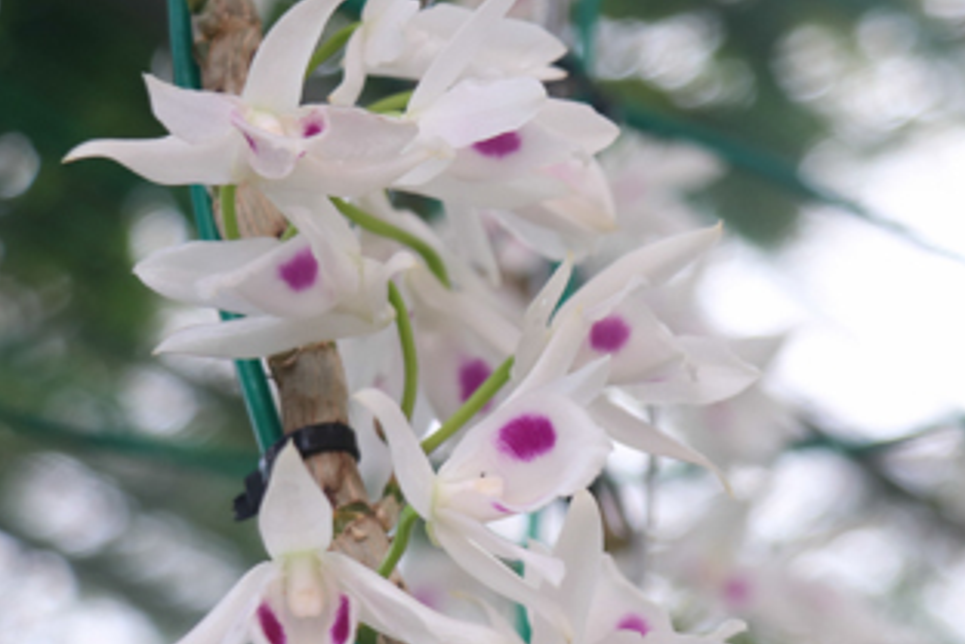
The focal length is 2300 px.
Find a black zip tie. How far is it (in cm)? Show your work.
Position in the image: (306, 448)
Opposite edges: (235, 500), (346, 423)
Apparent size = √((346 - 235)² + (500 - 423)²) = 135 px
True size ≈ 2.3 cm
Depth = focal length × true size / apparent size = 2300 × 2.3 / 135 = 39.2 cm
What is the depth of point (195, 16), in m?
0.421
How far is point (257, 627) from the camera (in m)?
0.360
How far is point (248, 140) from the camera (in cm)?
36.4
